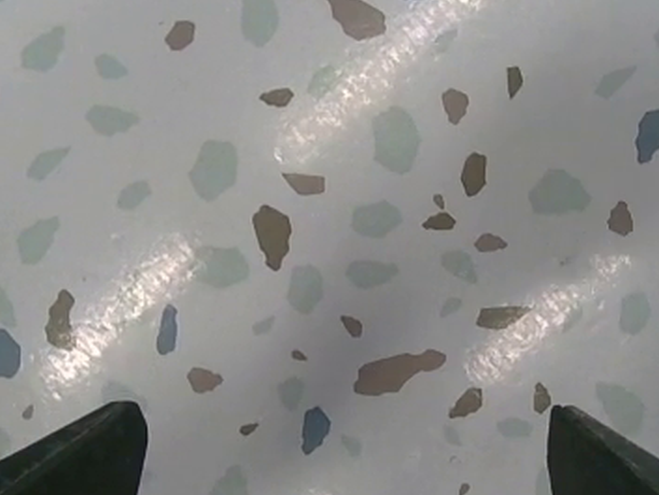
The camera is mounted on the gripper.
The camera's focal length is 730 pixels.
Between the spot at pixel (25, 469) and the spot at pixel (415, 292), the one that comes first in depth is the spot at pixel (25, 469).
From where the picture was taken, the spot at pixel (168, 260) is about 23.9 cm away.
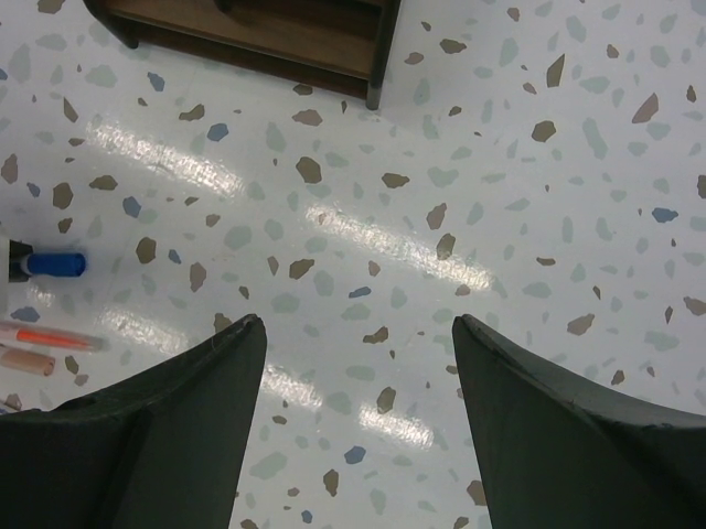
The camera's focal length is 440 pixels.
Between the spot at pixel (542, 511) and the spot at pixel (408, 75), the one that comes first in depth is the spot at pixel (542, 511).
From where the picture was taken, the spot at pixel (371, 283) is about 31.4 cm away.
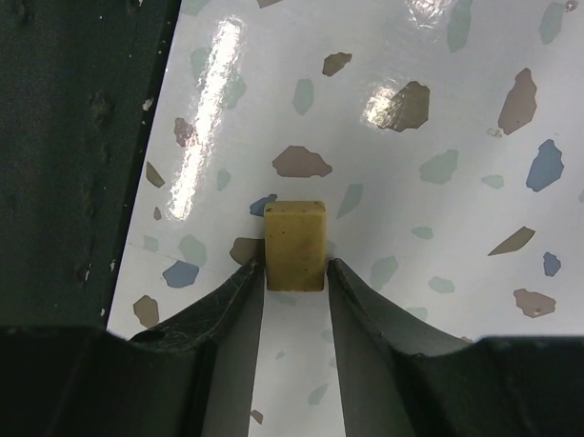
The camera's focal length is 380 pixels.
Between the spot at pixel (12, 220) and the spot at pixel (375, 9), the one that comes first in depth is the spot at pixel (375, 9).
From where the picture was taken, the spot at pixel (539, 304) is about 15.6 cm away.
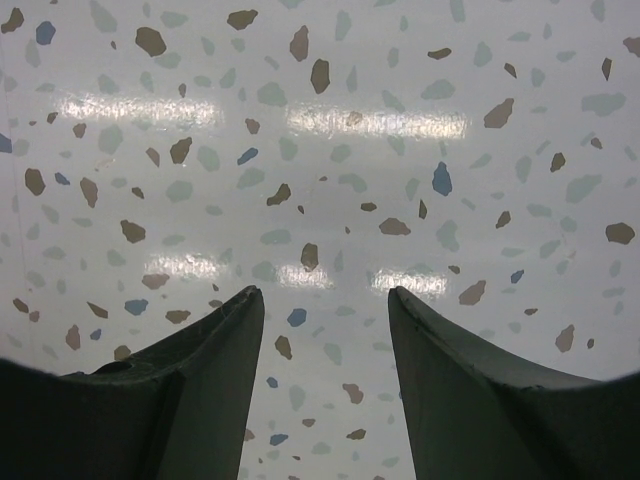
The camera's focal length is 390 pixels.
From where the picture was taken, the spot at pixel (182, 117) is about 26.1 cm away.
